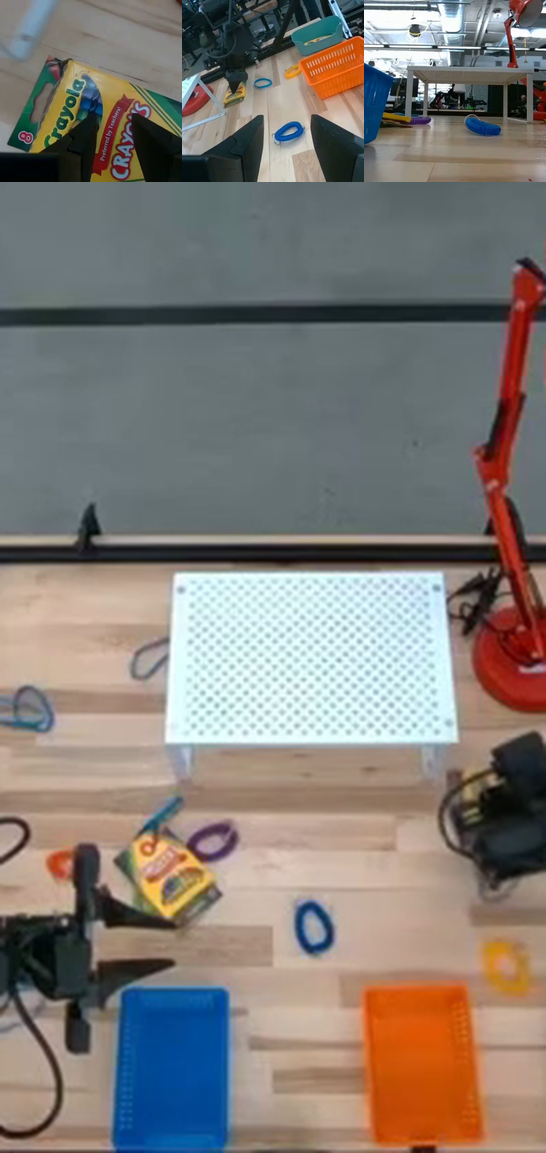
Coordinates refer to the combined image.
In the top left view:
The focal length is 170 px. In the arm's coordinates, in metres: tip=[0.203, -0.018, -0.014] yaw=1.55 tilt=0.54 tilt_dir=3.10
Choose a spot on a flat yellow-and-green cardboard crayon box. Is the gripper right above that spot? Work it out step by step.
Flat yellow-and-green cardboard crayon box: pixel (103, 121)
Spot straight below the gripper: (115, 119)
Error right in the image ≈ -0.008 m
Error up in the image ≈ -0.001 m
Image right, in the arm's axes = (cos(yaw), sin(yaw)) = (cos(1.55), sin(1.55)) = (0.021, 1.000)
Image up, in the arm's axes = (-sin(yaw), cos(yaw)) = (-1.000, 0.021)
Move = error right · image right + error up · image up = -0.008 · (0.021, 1.000) + (-0.001) · (-1.000, 0.021) = (0.001, -0.008) m
Target = tip + move = (0.203, -0.018) + (0.001, -0.008) = (0.204, -0.026) m
Length of the move = √(0.001² + (-0.008)²) = 0.008 m
Lined up (within 0.02 m)? 0.008 < 0.02, so yes
